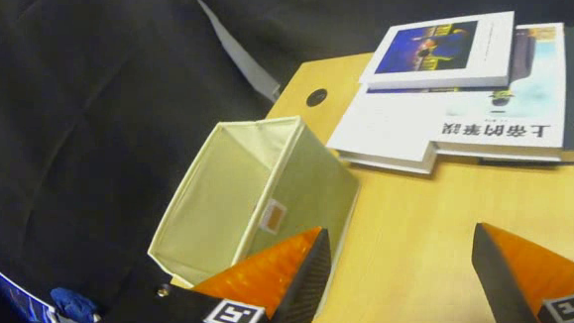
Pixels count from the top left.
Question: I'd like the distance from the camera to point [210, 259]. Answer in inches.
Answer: 20.5 inches

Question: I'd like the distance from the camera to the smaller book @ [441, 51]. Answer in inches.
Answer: 16.3 inches

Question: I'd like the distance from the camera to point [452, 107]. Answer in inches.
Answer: 14.9 inches

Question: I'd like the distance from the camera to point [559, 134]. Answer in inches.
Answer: 10.1 inches

